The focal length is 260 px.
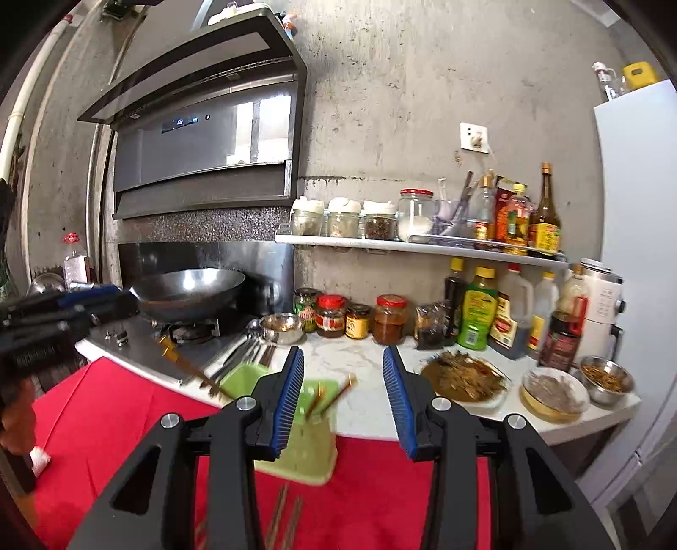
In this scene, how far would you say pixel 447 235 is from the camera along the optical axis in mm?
602

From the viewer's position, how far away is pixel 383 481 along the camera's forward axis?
0.953 feet

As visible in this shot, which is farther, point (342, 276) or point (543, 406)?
point (342, 276)

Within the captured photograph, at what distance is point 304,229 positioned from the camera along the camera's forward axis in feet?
2.171

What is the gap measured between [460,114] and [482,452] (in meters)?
0.841

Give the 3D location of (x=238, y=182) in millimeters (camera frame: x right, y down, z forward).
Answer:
(-322, -332, 718)

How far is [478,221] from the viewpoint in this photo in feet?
1.950

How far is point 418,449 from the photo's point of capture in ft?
0.209

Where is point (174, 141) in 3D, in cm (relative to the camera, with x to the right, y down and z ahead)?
(-59.7, -53.1, 68.0)

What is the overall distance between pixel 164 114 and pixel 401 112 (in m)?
0.862

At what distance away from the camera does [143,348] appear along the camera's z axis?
549mm

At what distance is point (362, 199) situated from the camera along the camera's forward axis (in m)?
0.713

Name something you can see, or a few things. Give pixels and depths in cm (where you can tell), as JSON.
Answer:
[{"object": "marble worktop", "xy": [360, 360], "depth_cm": 64.3}, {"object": "wok", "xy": [186, 292]}, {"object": "wall shelf", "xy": [419, 248], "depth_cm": 59.0}, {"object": "range hood", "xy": [203, 148], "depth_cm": 67.9}]

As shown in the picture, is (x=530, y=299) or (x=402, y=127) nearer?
(x=530, y=299)

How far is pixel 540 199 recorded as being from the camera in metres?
0.542

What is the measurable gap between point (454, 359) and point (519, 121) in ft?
2.494

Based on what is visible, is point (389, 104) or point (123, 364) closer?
point (123, 364)

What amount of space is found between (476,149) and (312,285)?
0.656 metres
